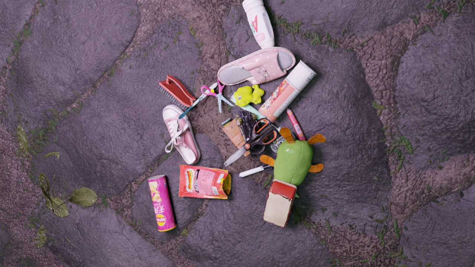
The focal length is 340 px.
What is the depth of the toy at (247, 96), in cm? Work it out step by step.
Opposite edges: (234, 96), (264, 91)
Physical span across the view ≈ 10.7 cm
Span in the image = √((264 − 234)² + (96 − 91)²) = 30 px
Distance = focal length × physical span / span in the image = 340 × 10.7 / 30 = 121.3 cm
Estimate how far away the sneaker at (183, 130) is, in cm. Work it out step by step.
Opposite edges: (167, 105), (188, 164)
Physical span across the view ≈ 23.3 cm
Span in the image = √((188 − 167)² + (164 − 105)²) = 63 px
Distance = focal length × physical span / span in the image = 340 × 23.3 / 63 = 125.7 cm
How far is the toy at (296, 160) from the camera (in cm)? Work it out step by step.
Opposite edges: (264, 163), (321, 163)
Physical span across the view ≈ 19.0 cm
Span in the image = 321 − 264 = 57 px
Distance = focal length × physical span / span in the image = 340 × 19.0 / 57 = 113.3 cm
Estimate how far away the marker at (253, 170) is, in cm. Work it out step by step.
Opposite edges: (238, 175), (271, 166)
Physical span across the view ≈ 12.2 cm
Span in the image = √((271 − 238)² + (175 − 166)²) = 34 px
Distance = focal length × physical span / span in the image = 340 × 12.2 / 34 = 122.0 cm
